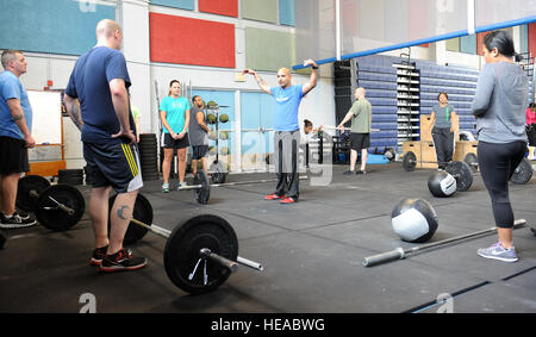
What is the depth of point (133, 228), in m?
2.557
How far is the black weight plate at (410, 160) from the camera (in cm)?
710.5
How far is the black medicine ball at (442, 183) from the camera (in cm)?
407.8
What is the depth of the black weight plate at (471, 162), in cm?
625.8
